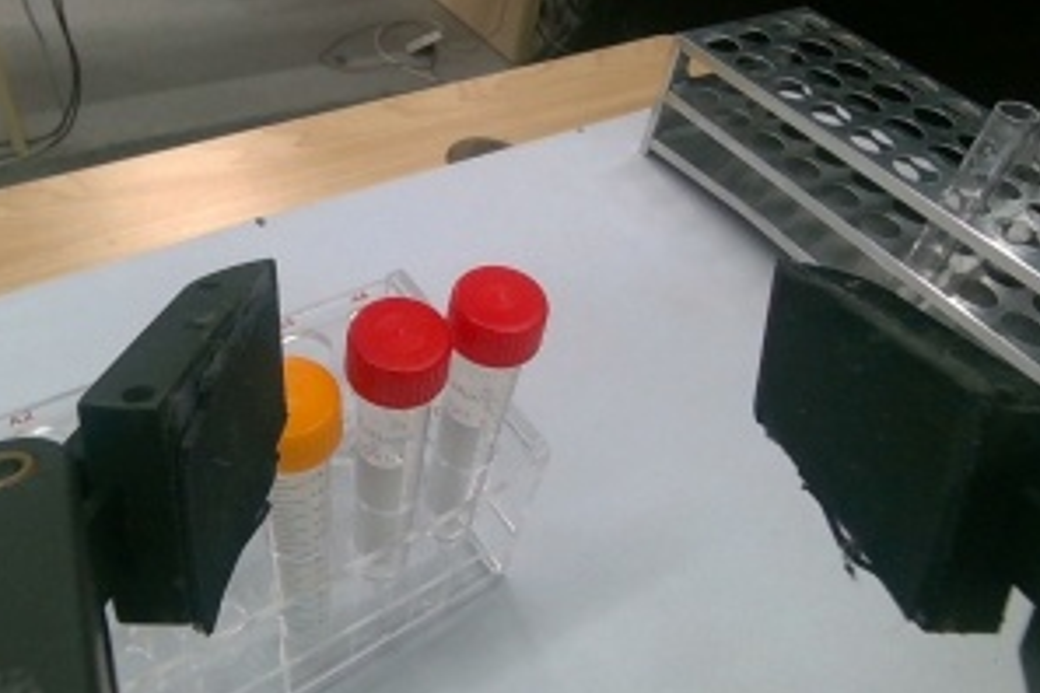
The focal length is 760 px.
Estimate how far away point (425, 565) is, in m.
0.23
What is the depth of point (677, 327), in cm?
34.4
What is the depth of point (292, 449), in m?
0.14
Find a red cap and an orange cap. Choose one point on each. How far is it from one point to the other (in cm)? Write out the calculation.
Red cap: at (498, 302), depth ≈ 15.9 cm
Orange cap: at (313, 393), depth ≈ 14.4 cm
Difference across the image ≈ 4.0 cm
Depth difference = 15.9 - 14.4 = 1.5 cm
Total distance = sqrt(difference across the image^2 + depth difference^2) = sqrt(4.0^2 + 1.5^2) = 4.3 cm
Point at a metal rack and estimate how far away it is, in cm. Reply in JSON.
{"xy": [803, 124], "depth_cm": 34.4}
